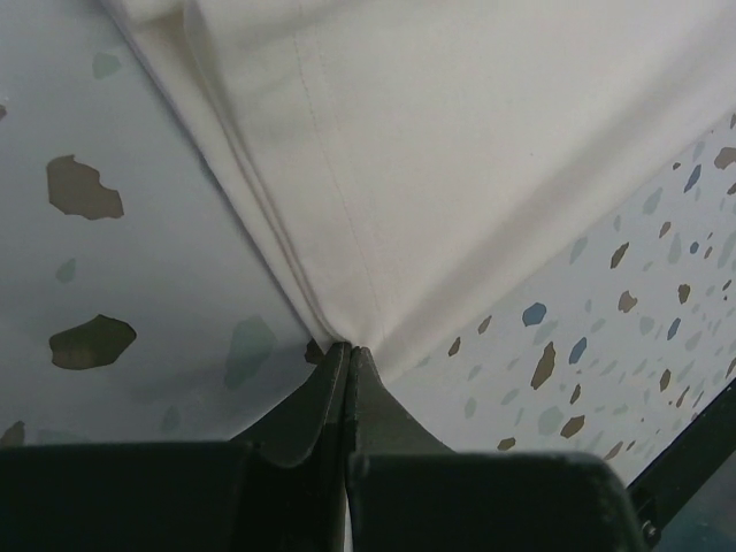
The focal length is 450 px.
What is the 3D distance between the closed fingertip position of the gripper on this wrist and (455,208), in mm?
63

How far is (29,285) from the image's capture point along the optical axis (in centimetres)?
10.3

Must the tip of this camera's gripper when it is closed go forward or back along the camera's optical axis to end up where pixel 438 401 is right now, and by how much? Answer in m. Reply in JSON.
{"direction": "forward", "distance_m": 0.045}

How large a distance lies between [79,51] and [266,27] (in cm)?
4.0

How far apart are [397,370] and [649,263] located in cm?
16.4

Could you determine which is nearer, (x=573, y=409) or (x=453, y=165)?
(x=453, y=165)

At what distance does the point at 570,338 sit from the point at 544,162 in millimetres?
100

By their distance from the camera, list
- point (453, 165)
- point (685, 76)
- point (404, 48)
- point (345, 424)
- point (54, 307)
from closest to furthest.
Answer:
1. point (345, 424)
2. point (54, 307)
3. point (404, 48)
4. point (453, 165)
5. point (685, 76)

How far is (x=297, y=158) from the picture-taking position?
123 mm

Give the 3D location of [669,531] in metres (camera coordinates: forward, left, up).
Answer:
(0.432, -0.287, -0.246)

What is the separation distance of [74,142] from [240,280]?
5.1 cm

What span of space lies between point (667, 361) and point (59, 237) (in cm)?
34.3

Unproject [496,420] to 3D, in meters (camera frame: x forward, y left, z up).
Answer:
(0.221, -0.060, -0.070)

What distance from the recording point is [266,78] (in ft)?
0.36

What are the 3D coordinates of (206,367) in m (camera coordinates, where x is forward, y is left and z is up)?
(0.133, 0.050, -0.026)

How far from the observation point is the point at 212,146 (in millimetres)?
111

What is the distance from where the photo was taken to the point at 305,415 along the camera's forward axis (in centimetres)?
8.7

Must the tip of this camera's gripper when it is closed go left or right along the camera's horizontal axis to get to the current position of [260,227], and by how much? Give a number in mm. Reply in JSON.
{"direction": "left", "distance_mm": 24}

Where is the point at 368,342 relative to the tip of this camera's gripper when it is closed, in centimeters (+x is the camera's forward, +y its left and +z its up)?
(0.9, -0.6, 0.3)

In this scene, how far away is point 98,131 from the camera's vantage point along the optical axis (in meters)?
0.10

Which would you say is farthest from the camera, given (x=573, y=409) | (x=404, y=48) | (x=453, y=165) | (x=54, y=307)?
(x=573, y=409)

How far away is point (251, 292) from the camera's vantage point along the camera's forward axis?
0.13 m

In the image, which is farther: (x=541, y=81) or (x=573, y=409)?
(x=573, y=409)

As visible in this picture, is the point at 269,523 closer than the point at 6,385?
Yes

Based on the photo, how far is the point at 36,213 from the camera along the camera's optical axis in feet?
0.32

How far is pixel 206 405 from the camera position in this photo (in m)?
0.14

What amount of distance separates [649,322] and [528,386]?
0.331 ft
